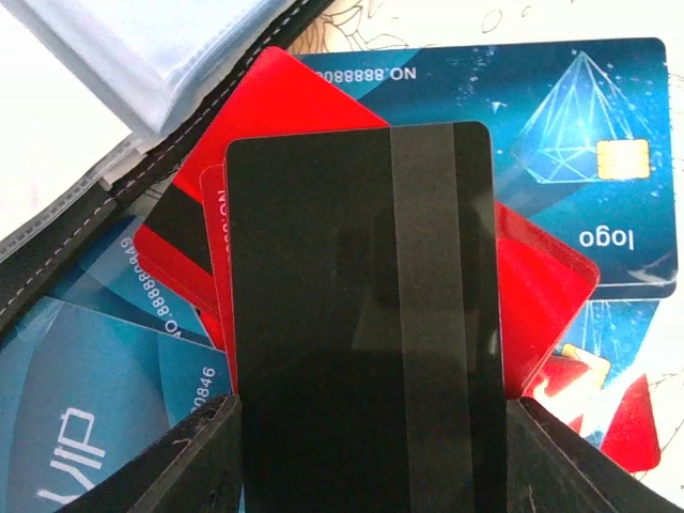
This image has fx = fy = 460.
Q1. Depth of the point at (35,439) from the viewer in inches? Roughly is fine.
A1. Roughly 4 inches.

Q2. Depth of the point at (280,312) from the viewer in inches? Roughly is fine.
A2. Roughly 4 inches.

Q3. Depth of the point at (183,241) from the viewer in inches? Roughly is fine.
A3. Roughly 4 inches.

